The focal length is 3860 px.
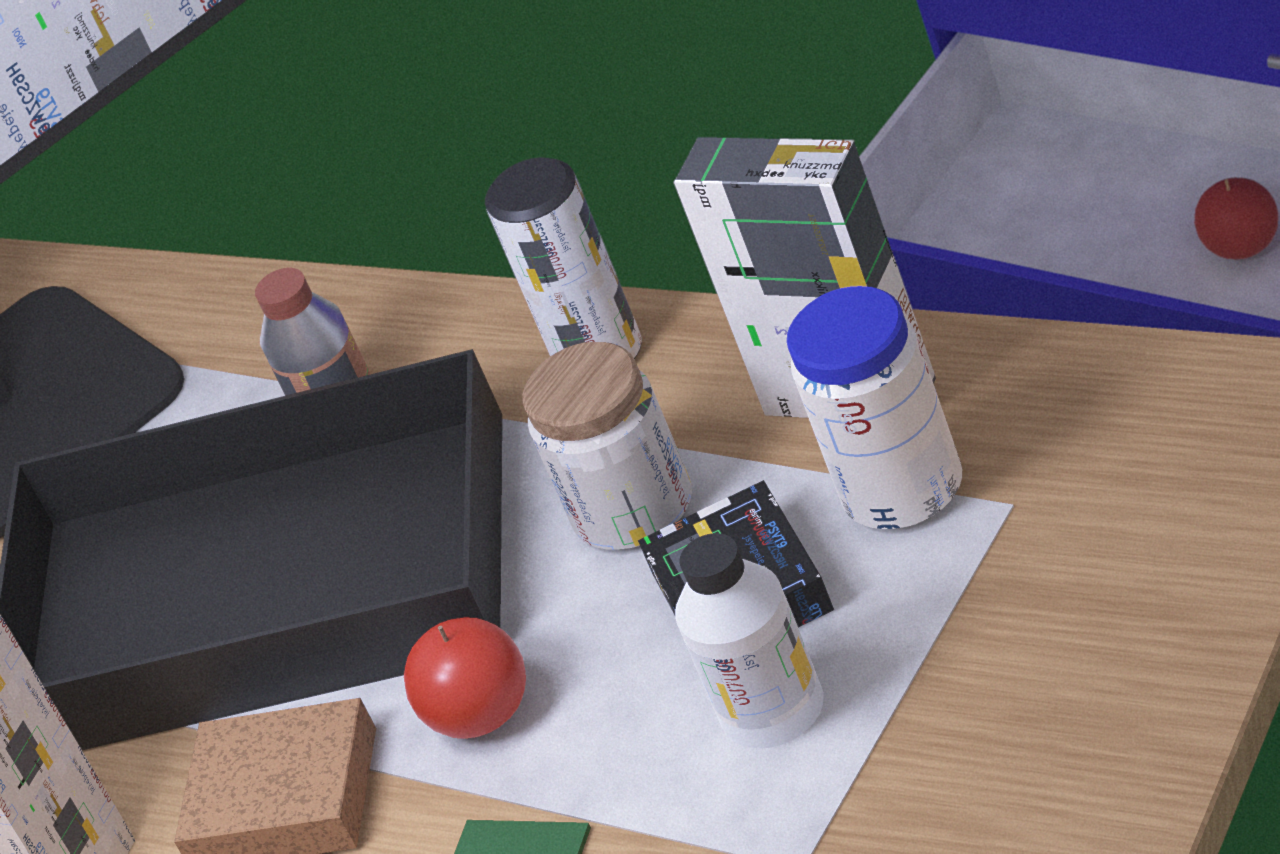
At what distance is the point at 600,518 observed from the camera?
6.865 feet

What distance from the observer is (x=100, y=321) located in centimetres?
239.3

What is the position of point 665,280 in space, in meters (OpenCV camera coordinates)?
(0.023, -0.134, 3.529)

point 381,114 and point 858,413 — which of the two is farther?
point 381,114

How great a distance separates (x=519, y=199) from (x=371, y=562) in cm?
22.0

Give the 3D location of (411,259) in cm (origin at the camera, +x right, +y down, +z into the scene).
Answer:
(-21.7, -15.9, 366.6)

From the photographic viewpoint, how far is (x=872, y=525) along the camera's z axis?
205.8 cm

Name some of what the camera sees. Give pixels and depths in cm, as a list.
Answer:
- box (278, 781): 202.7 cm

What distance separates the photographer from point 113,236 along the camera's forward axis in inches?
151.17

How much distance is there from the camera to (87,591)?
2.222 meters

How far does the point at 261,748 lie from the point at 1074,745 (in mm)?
437

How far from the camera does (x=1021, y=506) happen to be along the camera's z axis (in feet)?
6.720

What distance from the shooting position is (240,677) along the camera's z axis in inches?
82.47

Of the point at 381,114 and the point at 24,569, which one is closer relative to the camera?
the point at 24,569

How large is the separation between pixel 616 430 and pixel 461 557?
14.3cm

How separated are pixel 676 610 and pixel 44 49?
581 millimetres

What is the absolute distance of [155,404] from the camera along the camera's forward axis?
231.9cm

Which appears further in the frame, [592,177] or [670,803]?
[592,177]
